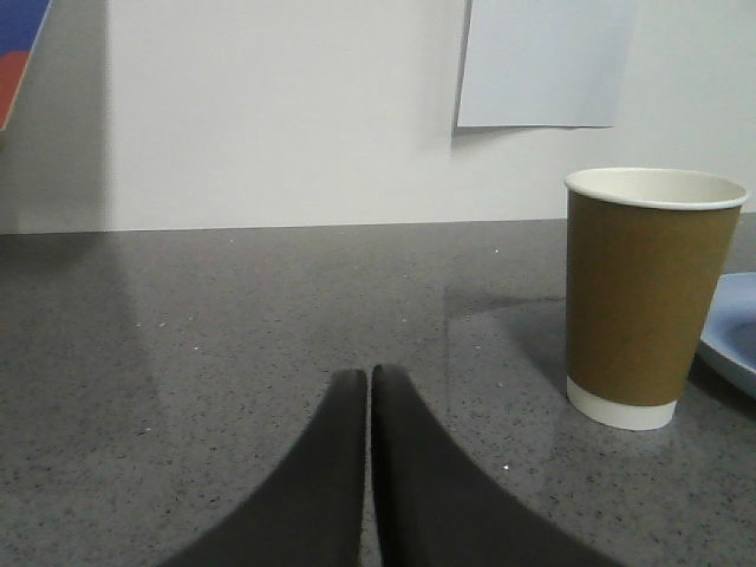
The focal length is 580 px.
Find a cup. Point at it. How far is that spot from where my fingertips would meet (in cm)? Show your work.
Where the fingertips would meet: at (366, 403), depth ≈ 12.0 cm
Cup: at (650, 230), depth ≈ 27.6 cm
Forward = object depth - fingertip depth = 27.6 - 12.0 = 15.6 cm
Right of the fingertips ≈ 13.4 cm
Down from the fingertips ≈ -4.3 cm
Straight-line distance = √(forward² + right² + down²) = √(15.6² + 13.4² + (-4.3)²) = 21.0 cm
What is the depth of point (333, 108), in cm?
66.2
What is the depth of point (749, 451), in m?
0.303
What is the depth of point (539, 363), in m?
0.389
